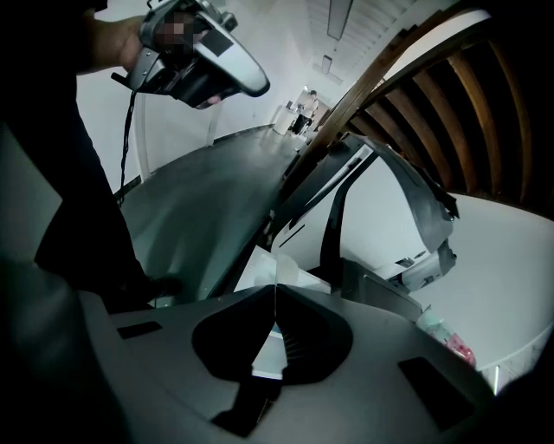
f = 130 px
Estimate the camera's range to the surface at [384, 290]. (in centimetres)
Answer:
~21.2 centimetres.
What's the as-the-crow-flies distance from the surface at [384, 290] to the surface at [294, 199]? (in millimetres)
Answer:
~706 millimetres.
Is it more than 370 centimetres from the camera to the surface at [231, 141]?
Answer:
No.
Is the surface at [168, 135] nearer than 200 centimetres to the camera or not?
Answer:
Yes.
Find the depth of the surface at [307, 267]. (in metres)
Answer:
~0.544 metres.
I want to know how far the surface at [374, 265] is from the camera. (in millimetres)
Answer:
~390 millimetres.
